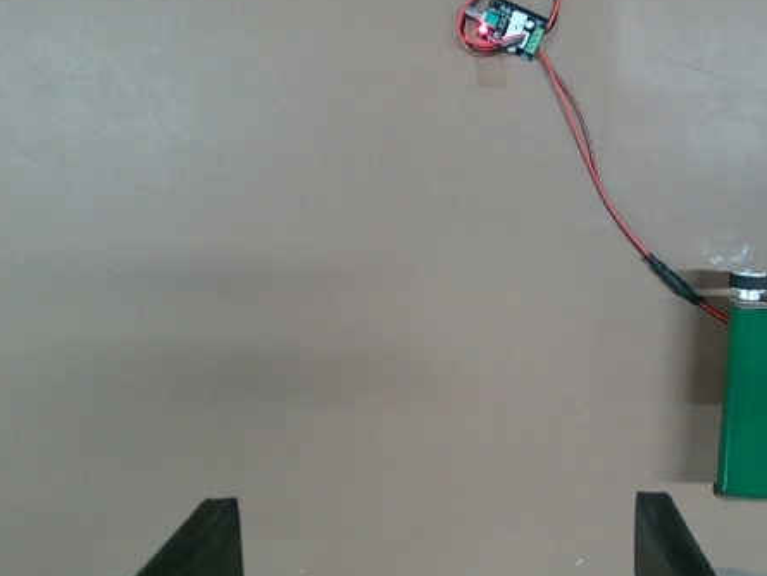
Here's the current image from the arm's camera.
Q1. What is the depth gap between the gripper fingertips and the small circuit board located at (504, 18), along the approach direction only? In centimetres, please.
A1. 38.2 centimetres or so.

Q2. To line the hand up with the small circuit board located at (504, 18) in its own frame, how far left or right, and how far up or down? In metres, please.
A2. It's 0.025 metres right and 0.218 metres up in the gripper's frame.

